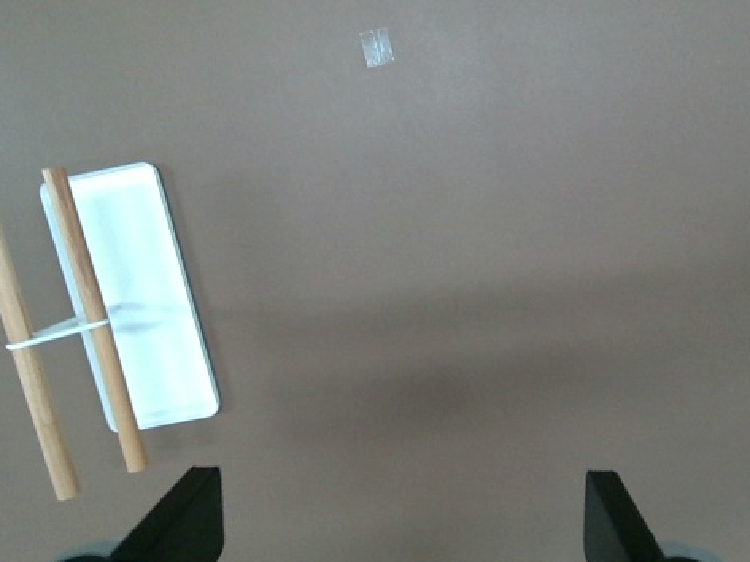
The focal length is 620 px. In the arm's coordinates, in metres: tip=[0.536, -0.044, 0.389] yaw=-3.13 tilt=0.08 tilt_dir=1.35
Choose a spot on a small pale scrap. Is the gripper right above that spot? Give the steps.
Small pale scrap: pixel (378, 51)
Spot straight below the gripper: (442, 244)
Offset right in the picture: about -0.051 m
Offset up in the picture: about 0.170 m
Picture right, in the arm's axes = (cos(yaw), sin(yaw)) = (cos(-3.13), sin(-3.13)) = (-1.000, -0.012)
Picture up, in the arm's axes = (-sin(yaw), cos(yaw)) = (0.012, -1.000)
Move = offset right * picture right + offset up * picture up = -0.051 * (-1.000, -0.012) + 0.170 * (0.012, -1.000) = (0.053, -0.169) m
Target = tip + move = (0.536, -0.044) + (0.053, -0.169) = (0.589, -0.213) m
Length of the move = sqrt(0.053^2 + (-0.169)^2) = 0.177 m
Lined up (within 0.02 m)? 0.177 >= 0.02, so no
